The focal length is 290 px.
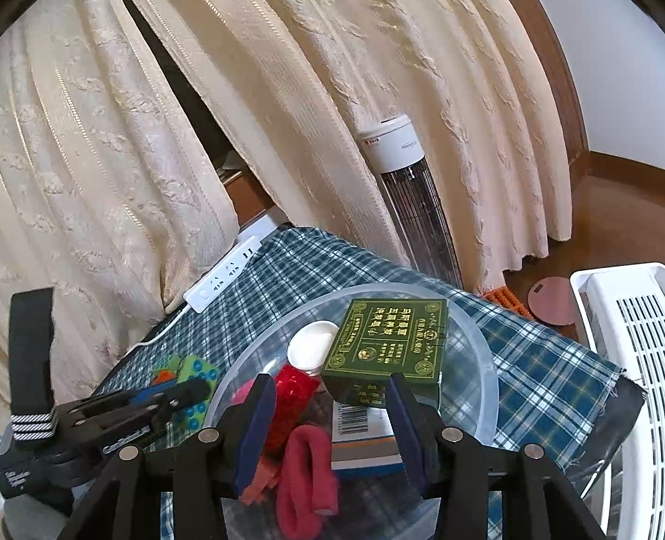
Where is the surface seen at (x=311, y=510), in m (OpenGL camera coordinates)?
(-0.012, -0.132, -0.117)

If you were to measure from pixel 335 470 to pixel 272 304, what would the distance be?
268 millimetres

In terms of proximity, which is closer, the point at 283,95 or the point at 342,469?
the point at 342,469

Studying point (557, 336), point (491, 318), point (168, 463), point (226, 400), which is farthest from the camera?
point (226, 400)

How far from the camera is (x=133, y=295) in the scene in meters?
0.478

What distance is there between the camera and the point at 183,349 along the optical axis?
1.364 feet

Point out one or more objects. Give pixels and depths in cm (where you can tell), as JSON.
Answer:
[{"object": "white slatted appliance", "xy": [645, 378]}, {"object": "bowl", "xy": [483, 364], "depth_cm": 13.6}]

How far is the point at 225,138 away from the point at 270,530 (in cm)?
65.1

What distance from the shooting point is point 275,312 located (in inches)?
13.88

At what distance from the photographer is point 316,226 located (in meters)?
0.653

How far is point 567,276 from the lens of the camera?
0.942m

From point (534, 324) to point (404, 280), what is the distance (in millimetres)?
139

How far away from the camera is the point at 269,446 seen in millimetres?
164

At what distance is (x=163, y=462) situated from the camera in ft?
0.195

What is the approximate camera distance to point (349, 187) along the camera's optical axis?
54.7 centimetres

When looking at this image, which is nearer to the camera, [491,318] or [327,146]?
[491,318]

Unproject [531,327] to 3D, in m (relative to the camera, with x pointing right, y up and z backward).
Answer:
(0.143, -0.037, -0.167)

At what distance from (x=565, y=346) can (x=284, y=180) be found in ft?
1.913
